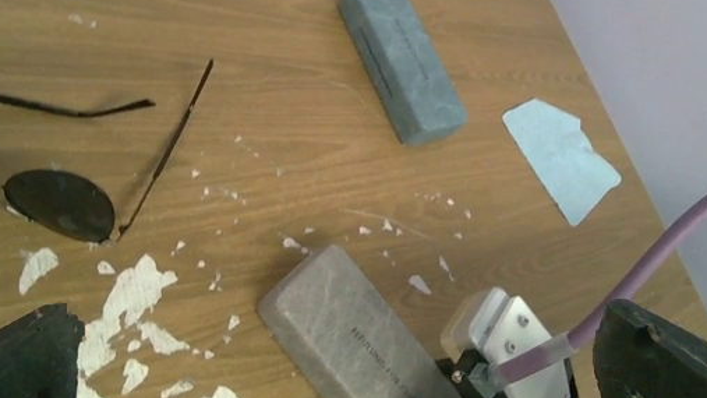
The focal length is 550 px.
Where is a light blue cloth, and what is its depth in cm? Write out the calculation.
Pixel: (575, 173)
Edges: (526, 103), (597, 203)
Size in the image = sqrt((597 - 526)^2 + (203 - 103)^2) = 123 px
True size: about 13.8 cm
Distance from the camera = focal length * true size / size in the image = 550 * 13.8 / 123 = 61.7 cm
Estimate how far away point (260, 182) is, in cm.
40.1
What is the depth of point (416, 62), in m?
0.502
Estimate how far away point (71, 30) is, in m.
0.376
